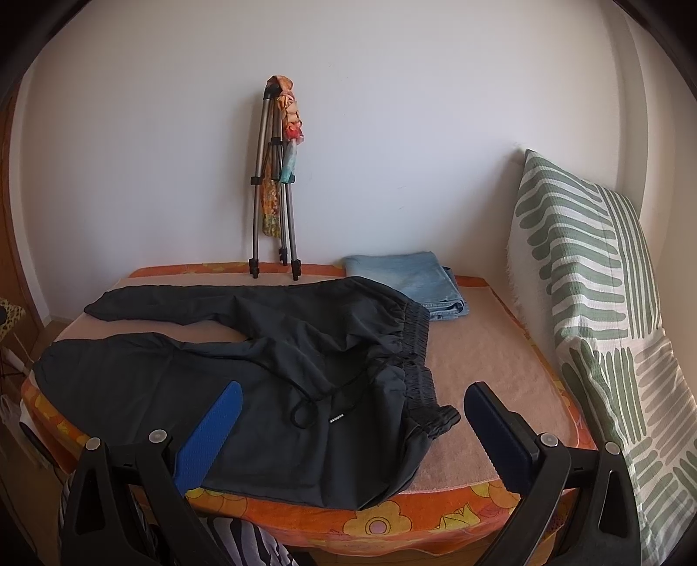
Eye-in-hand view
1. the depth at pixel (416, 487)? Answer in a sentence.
Pixel (416, 487) appears at a camera distance of 246 mm.
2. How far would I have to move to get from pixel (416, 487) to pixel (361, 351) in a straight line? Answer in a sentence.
In the real scene, pixel (416, 487) and pixel (361, 351) are separated by 217 mm, point to point.
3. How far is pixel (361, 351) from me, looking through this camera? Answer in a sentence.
The range from the camera to pixel (361, 351) is 404 mm.
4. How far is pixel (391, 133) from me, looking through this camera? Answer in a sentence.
Pixel (391, 133) sits 581 mm from the camera.
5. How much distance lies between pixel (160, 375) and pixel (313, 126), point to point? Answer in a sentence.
In the real scene, pixel (160, 375) and pixel (313, 126) are separated by 632 mm, point to point.
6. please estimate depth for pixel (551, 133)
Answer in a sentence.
From the viewpoint of this photo, pixel (551, 133) is 547 mm away.
